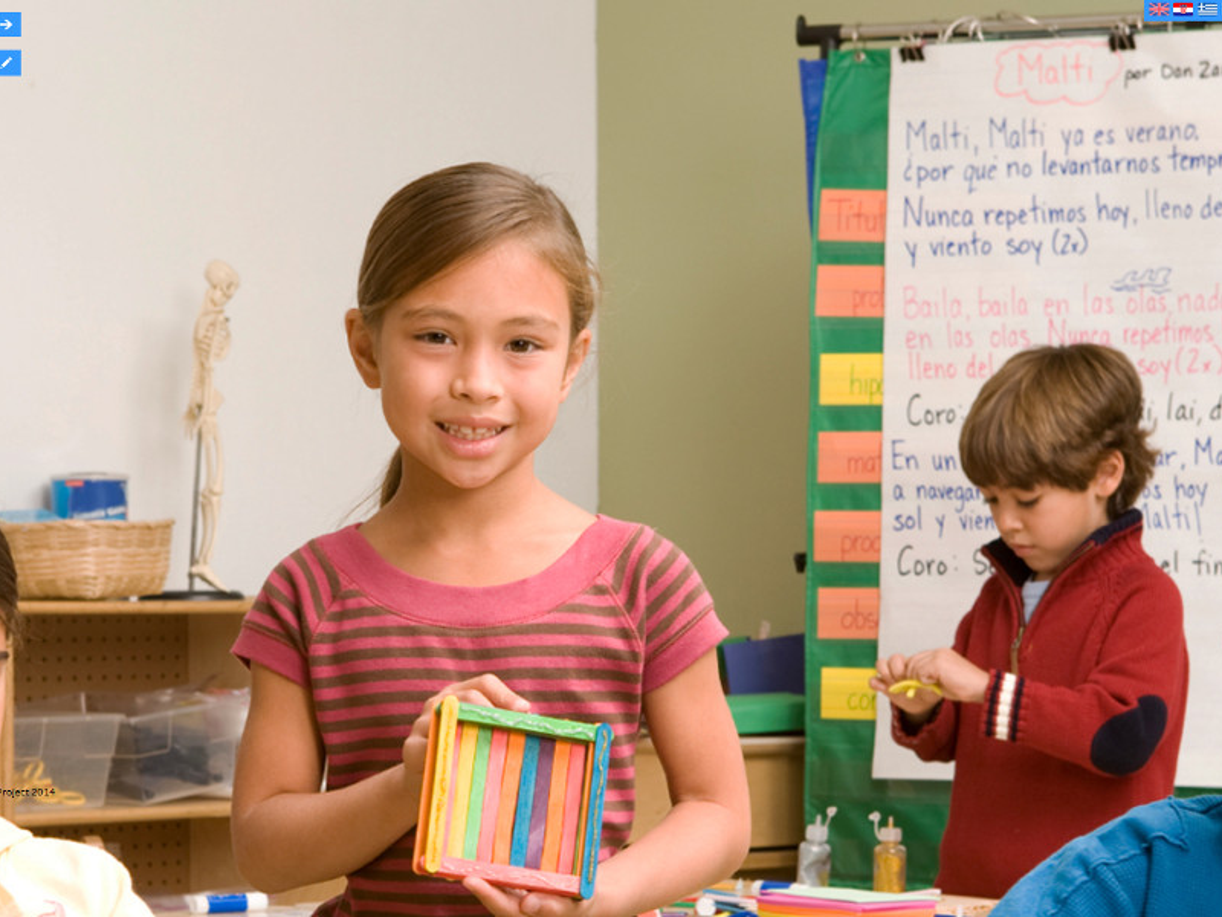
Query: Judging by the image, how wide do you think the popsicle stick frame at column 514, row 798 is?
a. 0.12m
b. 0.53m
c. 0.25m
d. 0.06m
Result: a. 0.12m
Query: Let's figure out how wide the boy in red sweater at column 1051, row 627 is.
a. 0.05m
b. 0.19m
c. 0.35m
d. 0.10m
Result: c. 0.35m
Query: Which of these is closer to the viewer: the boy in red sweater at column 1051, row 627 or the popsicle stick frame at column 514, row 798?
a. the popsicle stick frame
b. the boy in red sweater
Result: a. the popsicle stick frame
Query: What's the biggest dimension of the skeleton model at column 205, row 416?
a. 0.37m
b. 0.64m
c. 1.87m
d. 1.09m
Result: a. 0.37m
